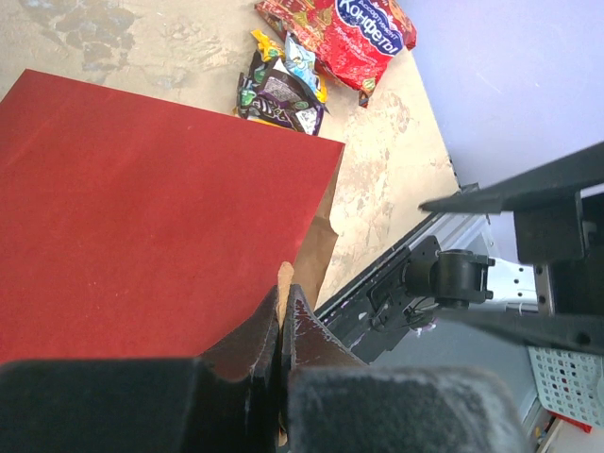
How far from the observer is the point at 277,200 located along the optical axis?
0.719ft

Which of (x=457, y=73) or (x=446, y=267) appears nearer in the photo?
(x=446, y=267)

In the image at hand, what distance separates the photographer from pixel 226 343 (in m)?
0.09

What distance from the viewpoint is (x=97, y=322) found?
0.19 metres

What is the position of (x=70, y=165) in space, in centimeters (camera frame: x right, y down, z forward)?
(-16.9, -4.6, 26.0)

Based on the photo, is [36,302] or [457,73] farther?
[457,73]

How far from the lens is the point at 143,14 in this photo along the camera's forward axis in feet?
1.38

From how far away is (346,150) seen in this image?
59.1 cm

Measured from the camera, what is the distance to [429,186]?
2.347ft

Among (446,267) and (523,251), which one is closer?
(523,251)

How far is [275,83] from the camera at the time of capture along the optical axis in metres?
0.43

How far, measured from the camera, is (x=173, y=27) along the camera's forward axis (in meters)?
0.44

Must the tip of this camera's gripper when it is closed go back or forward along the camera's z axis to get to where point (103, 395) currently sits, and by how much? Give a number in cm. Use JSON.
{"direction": "back", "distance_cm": 11.7}

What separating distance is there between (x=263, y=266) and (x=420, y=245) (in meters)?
0.53

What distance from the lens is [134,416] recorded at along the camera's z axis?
0.098 feet

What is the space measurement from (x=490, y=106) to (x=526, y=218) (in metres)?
0.54

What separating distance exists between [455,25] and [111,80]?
599mm

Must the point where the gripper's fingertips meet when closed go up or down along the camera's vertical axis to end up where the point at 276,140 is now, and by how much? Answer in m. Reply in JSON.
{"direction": "up", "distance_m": 0.084}

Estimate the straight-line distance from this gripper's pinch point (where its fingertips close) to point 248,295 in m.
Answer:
0.05

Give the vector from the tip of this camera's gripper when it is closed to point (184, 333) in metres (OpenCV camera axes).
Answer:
(-0.053, 0.027, 0.035)

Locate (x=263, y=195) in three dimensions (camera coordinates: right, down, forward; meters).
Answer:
(-0.026, -0.020, 0.222)

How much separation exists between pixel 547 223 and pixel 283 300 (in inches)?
7.99

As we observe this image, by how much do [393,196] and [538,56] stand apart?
33.0 cm

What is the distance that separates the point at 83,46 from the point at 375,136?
1.420ft

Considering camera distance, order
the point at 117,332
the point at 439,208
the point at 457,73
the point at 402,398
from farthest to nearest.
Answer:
the point at 457,73, the point at 439,208, the point at 117,332, the point at 402,398

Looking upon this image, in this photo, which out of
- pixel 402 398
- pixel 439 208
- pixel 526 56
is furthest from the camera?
pixel 526 56

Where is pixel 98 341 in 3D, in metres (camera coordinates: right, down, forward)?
(-0.108, 0.058, 0.188)
